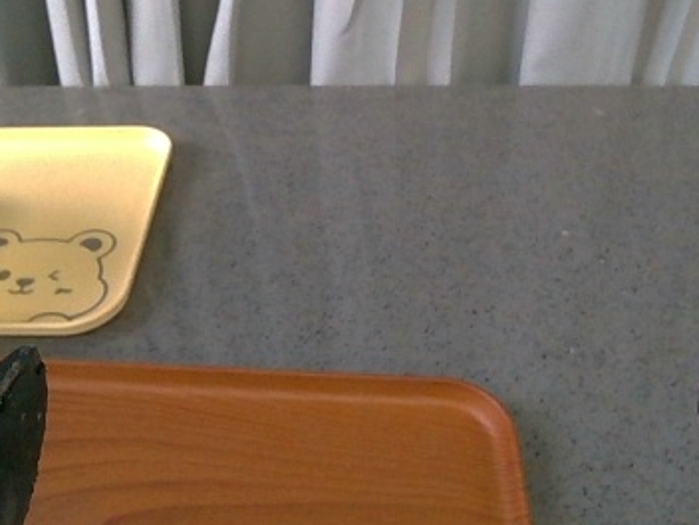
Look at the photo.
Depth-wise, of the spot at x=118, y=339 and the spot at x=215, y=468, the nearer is the spot at x=215, y=468.
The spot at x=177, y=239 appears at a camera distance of 0.516 meters.
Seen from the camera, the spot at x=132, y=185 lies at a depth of 0.566 meters.
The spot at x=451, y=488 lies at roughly 0.371 meters from the camera.
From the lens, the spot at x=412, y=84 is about 0.694 meters away.
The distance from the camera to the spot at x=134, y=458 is 0.379 meters.
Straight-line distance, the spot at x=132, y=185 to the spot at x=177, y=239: 0.078 meters.
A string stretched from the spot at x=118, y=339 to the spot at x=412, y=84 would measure 0.370 meters.
